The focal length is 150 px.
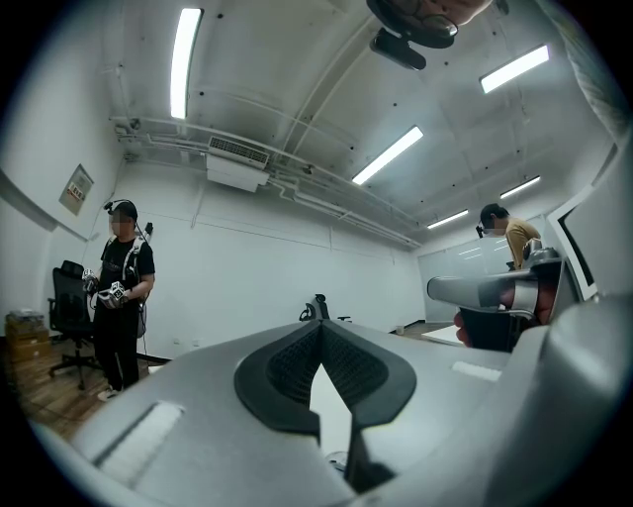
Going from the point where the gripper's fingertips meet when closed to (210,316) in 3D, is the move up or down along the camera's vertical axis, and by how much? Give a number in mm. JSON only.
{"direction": "down", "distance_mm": 2096}

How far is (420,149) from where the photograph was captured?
528.7 cm

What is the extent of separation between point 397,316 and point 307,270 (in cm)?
683.9

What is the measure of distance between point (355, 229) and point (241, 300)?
7.102m

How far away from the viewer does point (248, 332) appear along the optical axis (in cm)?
464.5

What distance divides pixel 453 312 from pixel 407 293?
3672 millimetres

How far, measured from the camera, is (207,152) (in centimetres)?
413.4

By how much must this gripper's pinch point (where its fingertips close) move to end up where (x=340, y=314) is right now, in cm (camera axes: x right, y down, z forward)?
(83.9, 288.1, 666.2)

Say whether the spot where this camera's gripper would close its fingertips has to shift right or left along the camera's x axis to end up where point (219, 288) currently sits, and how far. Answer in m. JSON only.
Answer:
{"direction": "left", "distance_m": 3.601}

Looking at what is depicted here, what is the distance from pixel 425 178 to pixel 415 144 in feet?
8.484

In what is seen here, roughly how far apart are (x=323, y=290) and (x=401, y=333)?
19.015 ft

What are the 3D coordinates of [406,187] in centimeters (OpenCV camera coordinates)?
(494.3, -380.5, 778.5)

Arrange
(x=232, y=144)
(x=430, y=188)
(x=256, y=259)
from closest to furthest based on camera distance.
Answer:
(x=232, y=144) → (x=256, y=259) → (x=430, y=188)

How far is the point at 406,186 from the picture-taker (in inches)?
303.33

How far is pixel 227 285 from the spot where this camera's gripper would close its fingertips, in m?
5.818

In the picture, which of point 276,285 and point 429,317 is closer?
point 276,285

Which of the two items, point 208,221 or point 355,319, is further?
point 355,319

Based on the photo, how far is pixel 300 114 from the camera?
141.25 inches

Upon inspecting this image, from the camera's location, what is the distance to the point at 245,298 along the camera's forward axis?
493.0cm

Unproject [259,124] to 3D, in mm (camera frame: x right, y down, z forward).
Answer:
(-2250, -4568, 4175)

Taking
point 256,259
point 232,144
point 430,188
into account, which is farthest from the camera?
point 430,188

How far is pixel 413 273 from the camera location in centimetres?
1122.4

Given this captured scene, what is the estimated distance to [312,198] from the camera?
19.558 ft

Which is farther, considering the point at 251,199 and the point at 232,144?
the point at 251,199

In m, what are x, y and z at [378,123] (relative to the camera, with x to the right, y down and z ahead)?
(2.096, -4.884, 4.469)

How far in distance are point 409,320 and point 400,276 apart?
3292mm

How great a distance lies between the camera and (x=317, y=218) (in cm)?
768.9
